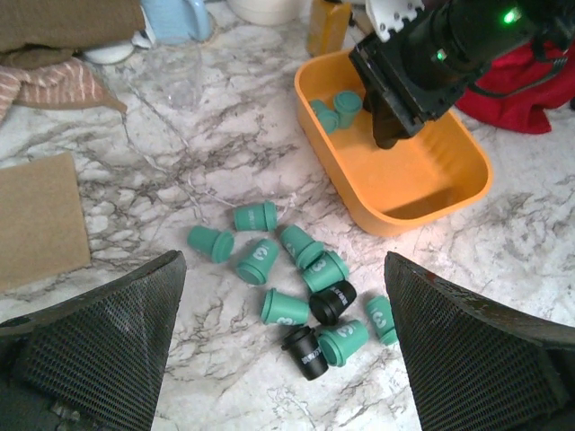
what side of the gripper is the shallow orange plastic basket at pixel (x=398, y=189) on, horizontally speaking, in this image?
right
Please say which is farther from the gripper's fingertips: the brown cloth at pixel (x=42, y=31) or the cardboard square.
the brown cloth
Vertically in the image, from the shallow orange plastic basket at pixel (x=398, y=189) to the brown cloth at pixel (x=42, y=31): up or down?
up
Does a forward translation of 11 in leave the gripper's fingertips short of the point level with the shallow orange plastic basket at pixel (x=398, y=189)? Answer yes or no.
no
